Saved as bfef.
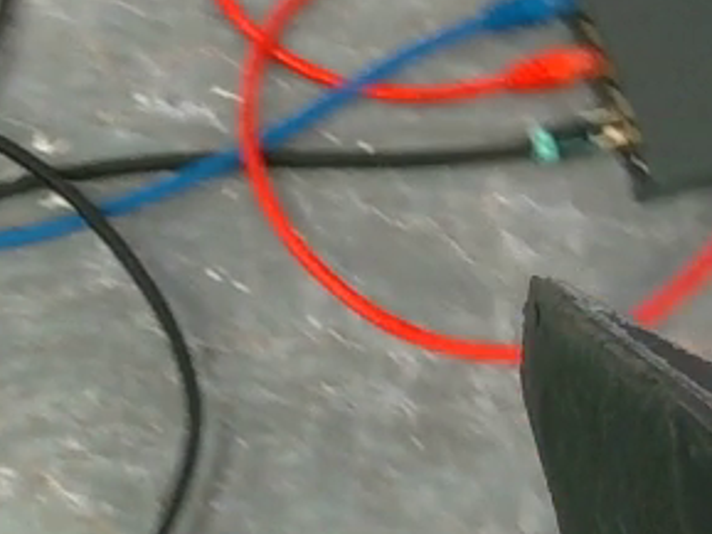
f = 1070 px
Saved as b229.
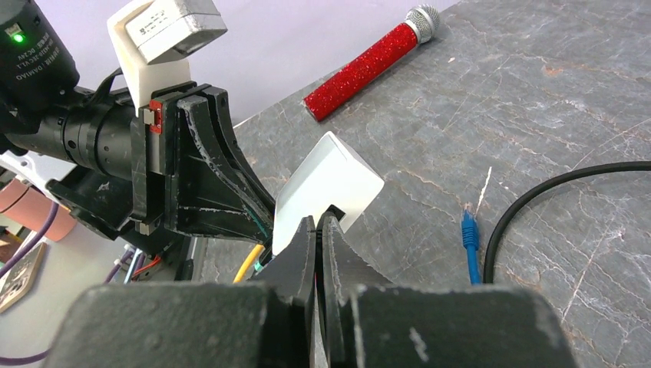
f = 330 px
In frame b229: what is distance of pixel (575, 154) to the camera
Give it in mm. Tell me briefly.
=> The picture puts pixel (575, 154) at a depth of 263 mm.
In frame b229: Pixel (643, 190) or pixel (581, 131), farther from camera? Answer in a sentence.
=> Between pixel (581, 131) and pixel (643, 190), the one that lies farther from the camera is pixel (581, 131).
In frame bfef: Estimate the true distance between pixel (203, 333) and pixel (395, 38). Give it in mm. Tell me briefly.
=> The distance of pixel (203, 333) from pixel (395, 38) is about 143 mm.
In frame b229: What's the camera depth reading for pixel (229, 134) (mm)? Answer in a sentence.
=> Seen from the camera, pixel (229, 134) lies at a depth of 245 mm.
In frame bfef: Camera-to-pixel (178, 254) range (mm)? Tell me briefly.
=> The depth of pixel (178, 254) is 392 mm.
